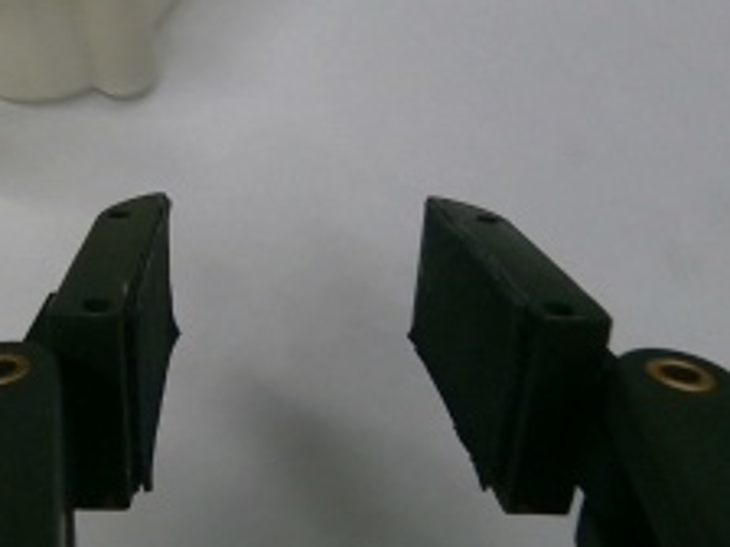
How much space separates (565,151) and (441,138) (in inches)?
1.12

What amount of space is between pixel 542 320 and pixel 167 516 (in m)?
0.078

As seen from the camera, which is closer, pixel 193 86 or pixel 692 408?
pixel 692 408

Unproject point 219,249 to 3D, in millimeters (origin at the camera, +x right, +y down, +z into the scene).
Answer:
(-31, -5, 146)

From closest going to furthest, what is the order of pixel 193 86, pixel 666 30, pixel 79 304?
1. pixel 79 304
2. pixel 193 86
3. pixel 666 30

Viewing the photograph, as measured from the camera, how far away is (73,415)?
7.1cm

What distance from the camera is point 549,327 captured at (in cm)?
7.6

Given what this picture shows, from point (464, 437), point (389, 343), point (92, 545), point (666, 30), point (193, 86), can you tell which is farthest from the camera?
point (666, 30)

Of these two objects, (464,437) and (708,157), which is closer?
(464,437)

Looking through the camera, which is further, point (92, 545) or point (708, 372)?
point (92, 545)

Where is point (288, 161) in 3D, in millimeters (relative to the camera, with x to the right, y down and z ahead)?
(-18, -26, 159)

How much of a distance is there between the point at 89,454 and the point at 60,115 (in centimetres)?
10.9

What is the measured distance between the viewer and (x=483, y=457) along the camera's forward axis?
87 millimetres

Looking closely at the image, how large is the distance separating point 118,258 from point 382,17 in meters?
0.128

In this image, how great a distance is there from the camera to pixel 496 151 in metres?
0.170

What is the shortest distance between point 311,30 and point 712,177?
100mm

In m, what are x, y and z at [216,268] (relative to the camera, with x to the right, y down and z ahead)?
(-0.031, -0.001, 0.144)

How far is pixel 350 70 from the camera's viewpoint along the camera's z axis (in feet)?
0.575

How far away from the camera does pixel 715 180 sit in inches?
6.90

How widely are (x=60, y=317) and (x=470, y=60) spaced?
0.459 feet

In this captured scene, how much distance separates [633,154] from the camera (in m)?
0.175

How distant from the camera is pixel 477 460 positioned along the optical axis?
0.089 meters

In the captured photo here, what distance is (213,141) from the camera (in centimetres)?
15.9
